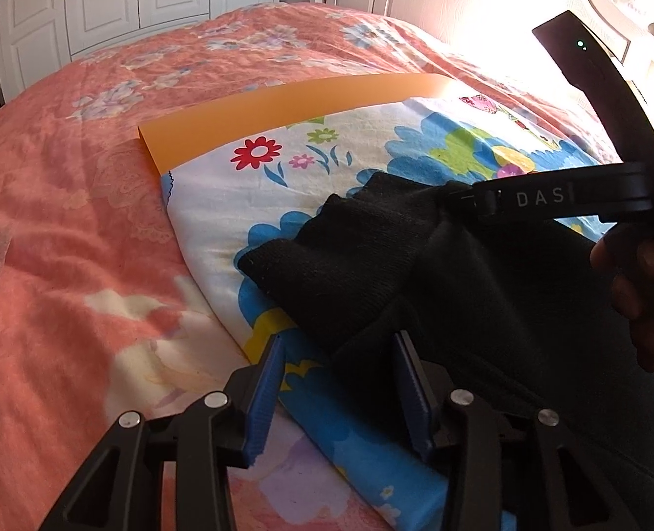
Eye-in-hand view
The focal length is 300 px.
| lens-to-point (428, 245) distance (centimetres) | 13.5 |
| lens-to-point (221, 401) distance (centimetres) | 7.5 |
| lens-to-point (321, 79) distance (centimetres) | 37.0 |
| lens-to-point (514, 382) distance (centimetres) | 10.4 |
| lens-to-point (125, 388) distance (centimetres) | 10.9 |
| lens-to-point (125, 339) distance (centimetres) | 12.5 |
